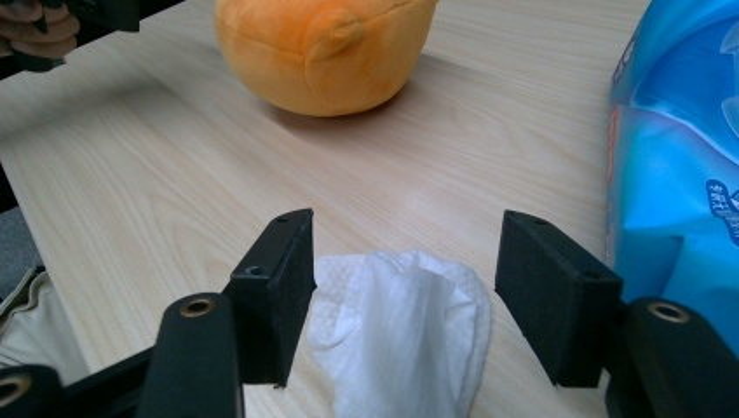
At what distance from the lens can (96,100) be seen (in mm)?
364

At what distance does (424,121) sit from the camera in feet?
0.843

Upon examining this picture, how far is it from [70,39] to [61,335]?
0.234m

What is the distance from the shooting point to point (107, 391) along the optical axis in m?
0.061

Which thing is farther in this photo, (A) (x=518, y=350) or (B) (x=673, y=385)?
(A) (x=518, y=350)

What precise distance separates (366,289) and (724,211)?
0.398 ft

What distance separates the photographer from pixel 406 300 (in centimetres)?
13.7

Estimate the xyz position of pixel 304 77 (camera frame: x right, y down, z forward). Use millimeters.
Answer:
(-38, -77, 221)

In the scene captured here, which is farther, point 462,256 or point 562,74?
point 562,74

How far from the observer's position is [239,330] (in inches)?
2.85

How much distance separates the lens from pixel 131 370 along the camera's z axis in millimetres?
63

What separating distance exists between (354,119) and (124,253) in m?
0.168

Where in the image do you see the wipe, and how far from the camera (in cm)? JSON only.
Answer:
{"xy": [405, 337], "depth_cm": 13.2}

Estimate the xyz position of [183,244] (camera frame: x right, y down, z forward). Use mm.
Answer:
(-106, 21, 217)

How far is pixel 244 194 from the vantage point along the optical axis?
9.35 inches

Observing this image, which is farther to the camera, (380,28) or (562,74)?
(562,74)

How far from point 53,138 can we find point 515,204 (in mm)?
379

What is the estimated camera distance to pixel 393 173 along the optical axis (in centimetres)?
22.8
